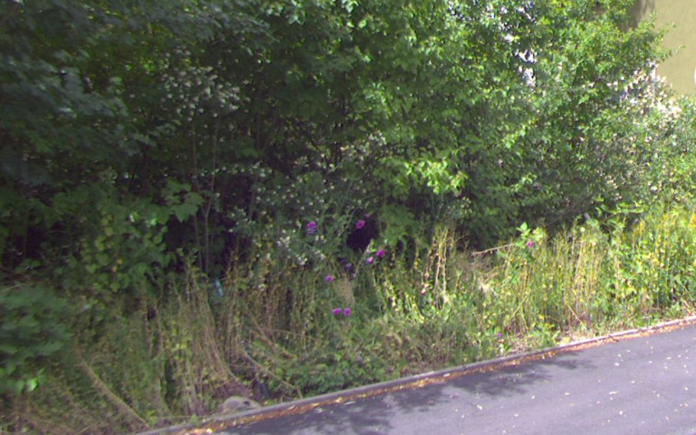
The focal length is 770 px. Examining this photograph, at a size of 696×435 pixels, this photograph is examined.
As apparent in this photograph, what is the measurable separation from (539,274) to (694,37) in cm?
1045

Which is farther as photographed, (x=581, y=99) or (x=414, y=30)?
(x=581, y=99)

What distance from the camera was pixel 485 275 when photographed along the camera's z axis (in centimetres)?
657

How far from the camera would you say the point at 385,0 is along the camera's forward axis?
6.60m

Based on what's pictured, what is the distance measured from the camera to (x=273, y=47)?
683 cm

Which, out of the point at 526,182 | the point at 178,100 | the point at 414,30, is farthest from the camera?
the point at 526,182

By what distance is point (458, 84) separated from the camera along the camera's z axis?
6.86 m

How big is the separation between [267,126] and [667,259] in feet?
13.1

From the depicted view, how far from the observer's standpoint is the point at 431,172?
598cm

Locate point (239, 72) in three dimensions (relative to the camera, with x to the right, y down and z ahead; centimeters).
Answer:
(-86, -114, 647)

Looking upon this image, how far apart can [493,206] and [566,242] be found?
0.93 m

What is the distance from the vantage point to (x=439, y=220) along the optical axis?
22.7 feet

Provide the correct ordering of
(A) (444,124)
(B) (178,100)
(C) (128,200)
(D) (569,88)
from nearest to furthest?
1. (B) (178,100)
2. (C) (128,200)
3. (A) (444,124)
4. (D) (569,88)

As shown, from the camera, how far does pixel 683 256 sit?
24.4ft

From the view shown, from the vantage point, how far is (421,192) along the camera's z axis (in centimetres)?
700

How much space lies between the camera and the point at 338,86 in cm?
657

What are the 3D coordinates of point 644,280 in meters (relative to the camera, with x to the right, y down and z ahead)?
(2.71, 0.57, 6.83)

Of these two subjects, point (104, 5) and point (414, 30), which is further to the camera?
point (414, 30)

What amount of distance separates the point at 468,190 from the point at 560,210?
112cm

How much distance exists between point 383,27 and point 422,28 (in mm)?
395

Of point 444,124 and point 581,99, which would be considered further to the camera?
point 581,99

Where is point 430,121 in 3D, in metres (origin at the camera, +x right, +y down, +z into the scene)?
(0.74, -0.83, 6.92)

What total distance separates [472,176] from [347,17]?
1.82 metres
